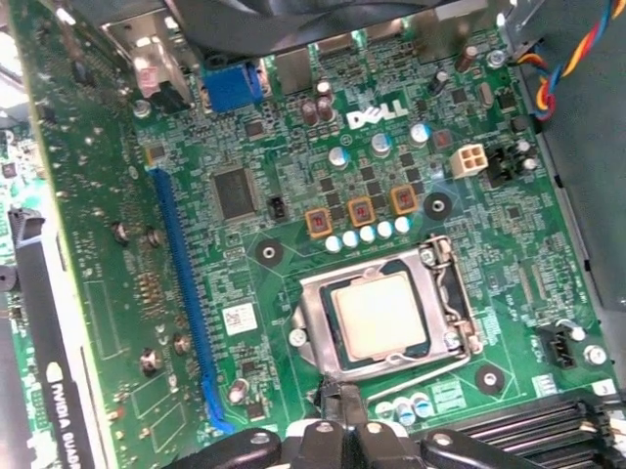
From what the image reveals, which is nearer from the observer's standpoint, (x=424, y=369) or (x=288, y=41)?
(x=288, y=41)

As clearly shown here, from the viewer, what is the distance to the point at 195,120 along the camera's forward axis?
0.577ft

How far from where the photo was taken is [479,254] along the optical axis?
166 mm

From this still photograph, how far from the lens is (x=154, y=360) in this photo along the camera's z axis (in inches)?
4.64

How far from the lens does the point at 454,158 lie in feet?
0.538

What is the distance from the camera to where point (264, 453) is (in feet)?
0.278

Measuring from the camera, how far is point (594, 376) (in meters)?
0.159

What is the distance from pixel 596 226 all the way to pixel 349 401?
0.417ft

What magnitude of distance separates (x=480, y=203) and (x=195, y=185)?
0.126 m

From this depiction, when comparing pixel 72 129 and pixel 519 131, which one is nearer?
pixel 72 129

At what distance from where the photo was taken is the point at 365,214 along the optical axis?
16.2 centimetres

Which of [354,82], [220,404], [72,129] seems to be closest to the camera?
[72,129]

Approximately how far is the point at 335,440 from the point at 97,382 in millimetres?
61

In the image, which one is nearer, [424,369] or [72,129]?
[72,129]

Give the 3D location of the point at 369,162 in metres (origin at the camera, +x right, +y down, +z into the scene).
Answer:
(0.025, -0.034, 0.171)

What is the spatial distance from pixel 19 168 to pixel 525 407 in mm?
247

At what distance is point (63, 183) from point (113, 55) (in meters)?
0.080

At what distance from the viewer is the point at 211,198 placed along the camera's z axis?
0.565 ft

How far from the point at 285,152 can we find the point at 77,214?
0.091 m

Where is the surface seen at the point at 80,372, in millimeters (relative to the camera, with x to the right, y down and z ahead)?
(-59, 34, 96)

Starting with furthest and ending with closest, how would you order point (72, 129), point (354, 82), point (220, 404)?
point (354, 82), point (220, 404), point (72, 129)

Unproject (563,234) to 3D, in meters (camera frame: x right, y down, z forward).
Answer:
(0.108, -0.002, 0.165)

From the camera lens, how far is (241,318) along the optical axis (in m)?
0.167
